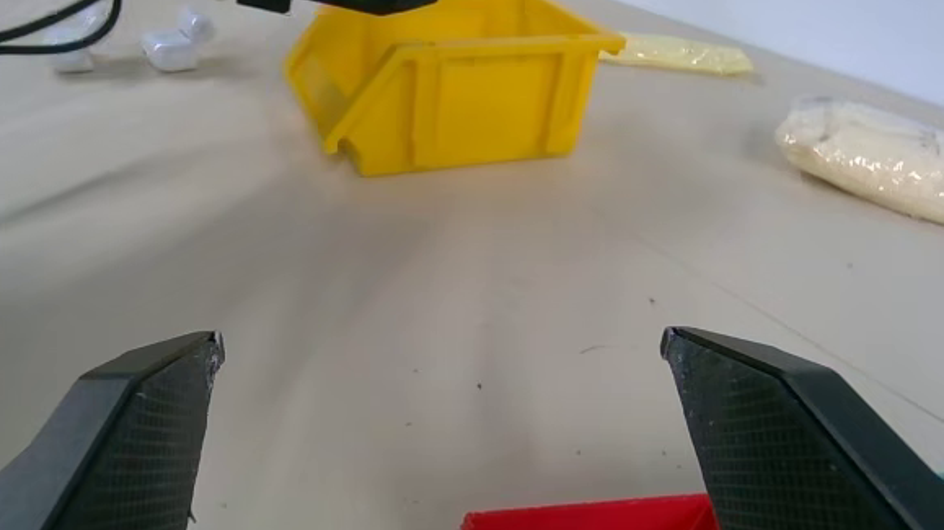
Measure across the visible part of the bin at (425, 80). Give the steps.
Actual size ≈ 18.0 cm
Opposite edges: (298, 95), (597, 61)
Size in pixels = sqrt((597 - 298)^2 + (95 - 61)^2) = 301 px
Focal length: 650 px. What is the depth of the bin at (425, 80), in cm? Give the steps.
Distance from the camera = focal length * actual size / size in pixels = 650 * 18.0 / 301 = 38.9 cm
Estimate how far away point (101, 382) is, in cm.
7.3
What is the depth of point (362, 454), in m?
0.227
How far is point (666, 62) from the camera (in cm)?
58.1
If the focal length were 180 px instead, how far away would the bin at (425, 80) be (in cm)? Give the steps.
Distance from the camera = focal length * actual size / size in pixels = 180 * 18.0 / 301 = 10.8 cm
